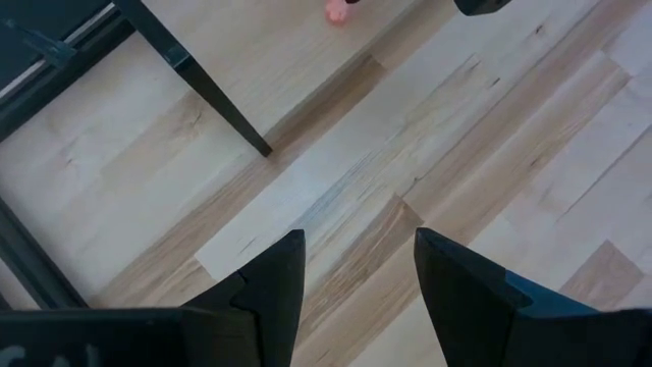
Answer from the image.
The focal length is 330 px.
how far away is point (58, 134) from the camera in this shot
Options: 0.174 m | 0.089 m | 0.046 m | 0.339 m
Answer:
0.339 m
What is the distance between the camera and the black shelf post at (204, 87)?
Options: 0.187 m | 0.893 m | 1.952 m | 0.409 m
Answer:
0.187 m
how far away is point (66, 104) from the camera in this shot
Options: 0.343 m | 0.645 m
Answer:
0.343 m
